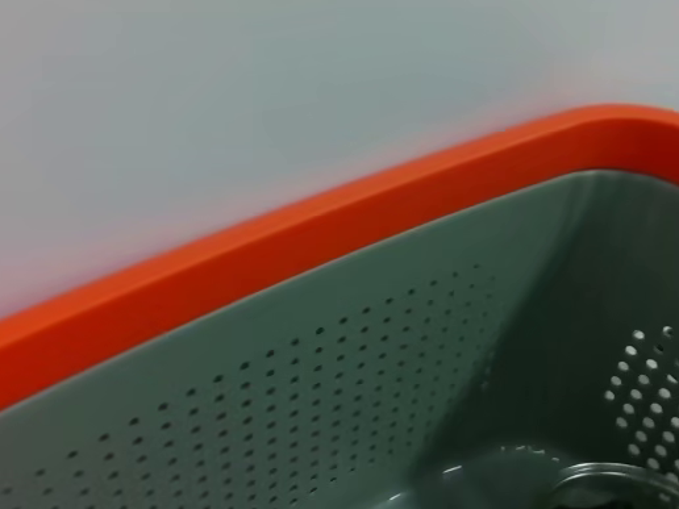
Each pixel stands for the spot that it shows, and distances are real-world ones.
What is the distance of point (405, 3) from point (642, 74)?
5.32 inches

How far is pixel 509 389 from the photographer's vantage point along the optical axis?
381 millimetres

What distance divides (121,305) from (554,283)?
19.4 centimetres

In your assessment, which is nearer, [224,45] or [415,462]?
[224,45]

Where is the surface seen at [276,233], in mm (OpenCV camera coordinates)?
(-19, -6, 241)

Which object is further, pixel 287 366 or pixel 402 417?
pixel 402 417

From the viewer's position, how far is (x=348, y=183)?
26.0 cm

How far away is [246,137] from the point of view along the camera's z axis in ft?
0.748

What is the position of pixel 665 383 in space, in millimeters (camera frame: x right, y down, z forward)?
(137, 54, 340)

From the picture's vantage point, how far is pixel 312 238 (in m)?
0.251

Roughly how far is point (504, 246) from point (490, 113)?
56 mm

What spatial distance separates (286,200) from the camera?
0.250 metres

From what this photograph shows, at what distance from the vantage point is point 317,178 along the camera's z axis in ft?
0.828

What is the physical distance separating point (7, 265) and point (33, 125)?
0.040 meters

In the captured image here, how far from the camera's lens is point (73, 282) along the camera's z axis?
222mm

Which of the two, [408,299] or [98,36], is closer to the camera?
[98,36]

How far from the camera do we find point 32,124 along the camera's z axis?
189mm
